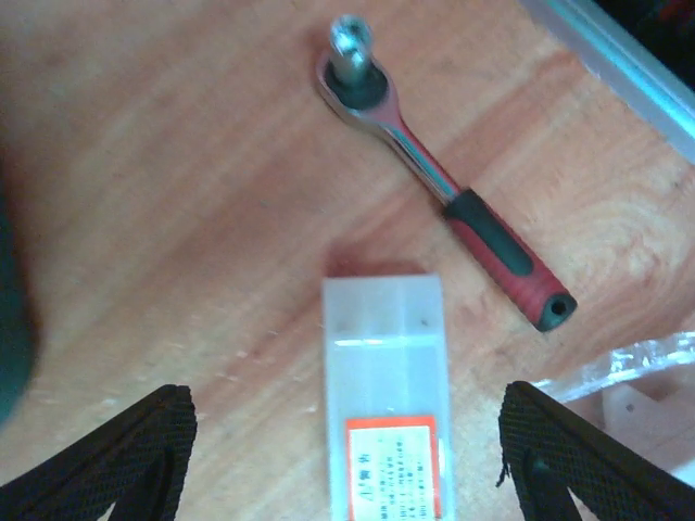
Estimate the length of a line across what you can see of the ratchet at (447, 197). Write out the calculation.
Actual size ≈ 14.6 cm
Endpoints: (330, 42), (549, 331)
Size in pixels = √((549 − 330)² + (331 − 42)²) = 363 px
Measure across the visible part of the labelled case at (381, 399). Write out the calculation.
Actual size ≈ 4.9 cm
Endpoints: (324, 402), (449, 396)
Size in pixels = √((449 − 324)² + (402 − 396)²) = 125 px
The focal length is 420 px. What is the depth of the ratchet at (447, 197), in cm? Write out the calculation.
Depth = focal length × actual size / size in pixels = 420 × 14.6 / 363 = 16.9 cm
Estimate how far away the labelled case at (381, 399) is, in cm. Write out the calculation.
Depth = focal length × actual size / size in pixels = 420 × 4.9 / 125 = 16.5 cm
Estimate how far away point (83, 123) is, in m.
0.19
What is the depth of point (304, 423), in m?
0.18
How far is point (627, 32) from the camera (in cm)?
21.3
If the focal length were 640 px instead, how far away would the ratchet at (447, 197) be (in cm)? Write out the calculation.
Depth = focal length × actual size / size in pixels = 640 × 14.6 / 363 = 25.7 cm
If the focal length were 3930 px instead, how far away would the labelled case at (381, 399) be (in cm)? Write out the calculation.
Depth = focal length × actual size / size in pixels = 3930 × 4.9 / 125 = 154.1 cm
